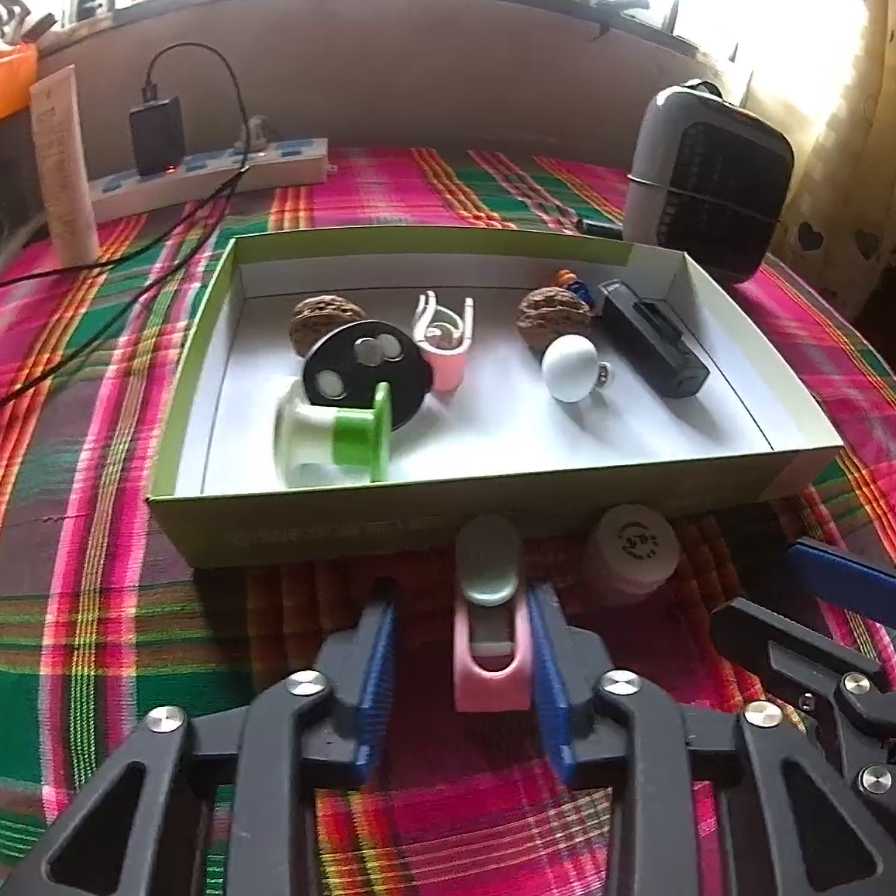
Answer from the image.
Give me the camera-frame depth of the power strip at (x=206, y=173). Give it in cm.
That's 28.6 cm.
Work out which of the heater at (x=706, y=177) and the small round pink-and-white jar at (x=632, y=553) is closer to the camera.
The small round pink-and-white jar.
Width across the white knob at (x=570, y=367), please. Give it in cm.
Just about 2.3 cm.
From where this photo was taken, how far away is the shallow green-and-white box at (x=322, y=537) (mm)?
Somewhere near 121 mm.
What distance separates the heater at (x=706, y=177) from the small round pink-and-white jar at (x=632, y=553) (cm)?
Close to 25.3 cm.
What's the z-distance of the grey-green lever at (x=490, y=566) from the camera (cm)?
Depth: 11.8 cm.
